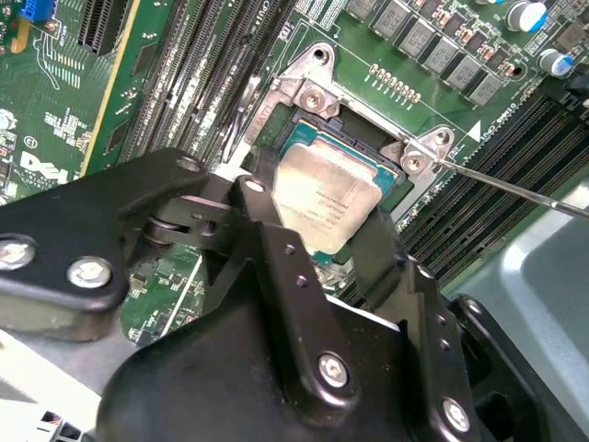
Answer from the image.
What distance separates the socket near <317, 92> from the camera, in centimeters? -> About 12.6 centimeters from the camera.
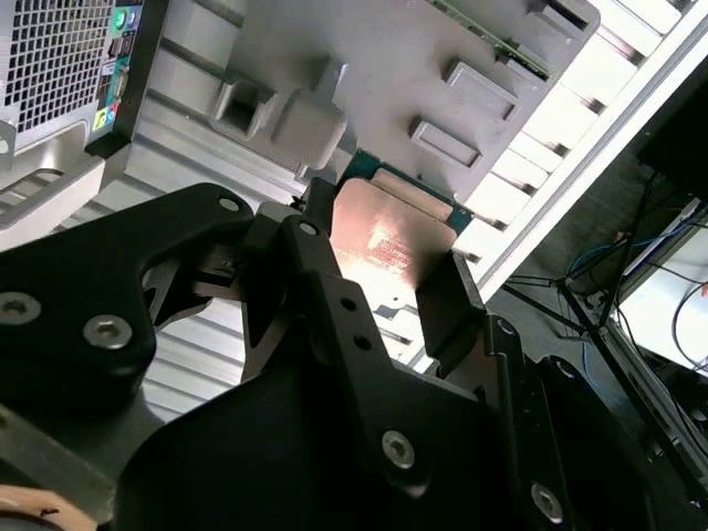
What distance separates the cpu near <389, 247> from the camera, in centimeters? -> About 14.6 centimeters from the camera.
